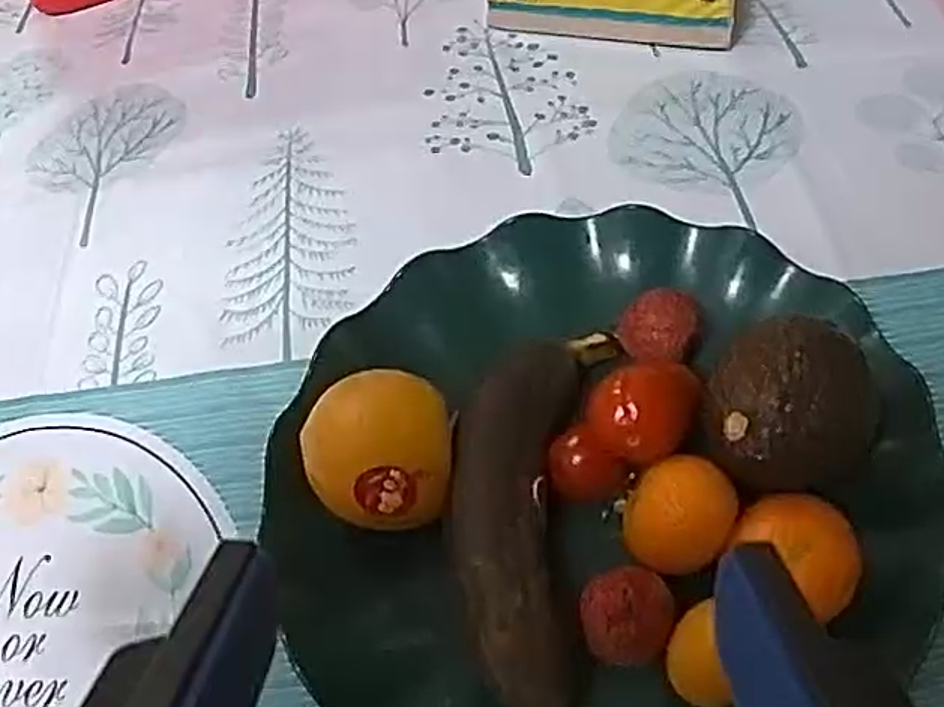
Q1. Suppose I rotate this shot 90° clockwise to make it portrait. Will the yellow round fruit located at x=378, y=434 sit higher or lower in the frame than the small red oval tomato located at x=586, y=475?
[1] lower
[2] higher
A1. [2] higher

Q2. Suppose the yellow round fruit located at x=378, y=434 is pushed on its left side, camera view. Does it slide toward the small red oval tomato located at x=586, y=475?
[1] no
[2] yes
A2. [2] yes

